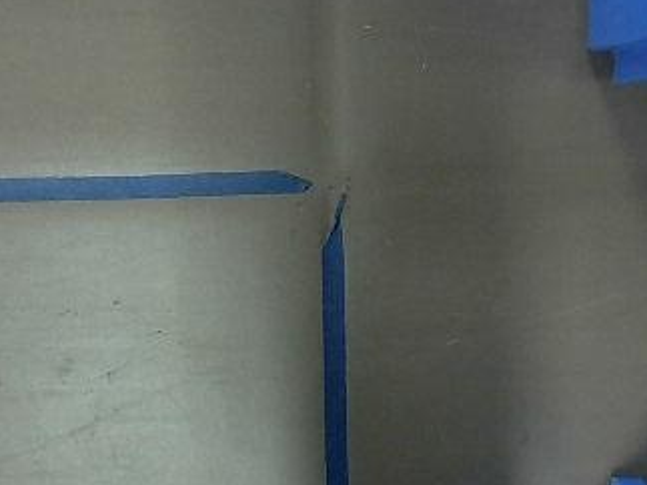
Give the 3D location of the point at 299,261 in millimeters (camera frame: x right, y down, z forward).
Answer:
(-11, 9, 410)

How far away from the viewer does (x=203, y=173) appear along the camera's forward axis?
0.40m

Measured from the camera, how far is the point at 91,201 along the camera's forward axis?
40.6 cm

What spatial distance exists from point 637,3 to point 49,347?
28.4 centimetres

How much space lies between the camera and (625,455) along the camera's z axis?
422 mm

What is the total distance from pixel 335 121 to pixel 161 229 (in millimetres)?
89

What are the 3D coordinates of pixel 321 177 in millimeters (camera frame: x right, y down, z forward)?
(-1, -28, 405)

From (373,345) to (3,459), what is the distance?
178mm

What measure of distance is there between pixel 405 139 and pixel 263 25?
7.7 centimetres

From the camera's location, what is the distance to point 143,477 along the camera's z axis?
16.61 inches

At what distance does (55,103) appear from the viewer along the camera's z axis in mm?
400

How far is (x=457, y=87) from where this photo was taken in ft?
1.31

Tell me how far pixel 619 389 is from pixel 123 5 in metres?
0.28

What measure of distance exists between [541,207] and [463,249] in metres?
0.04

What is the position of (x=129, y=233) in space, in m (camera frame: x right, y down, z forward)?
(-0.085, -0.004, 0.407)

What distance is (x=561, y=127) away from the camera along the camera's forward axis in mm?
403

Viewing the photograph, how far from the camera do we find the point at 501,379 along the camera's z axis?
417 mm

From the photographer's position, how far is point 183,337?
0.41 m
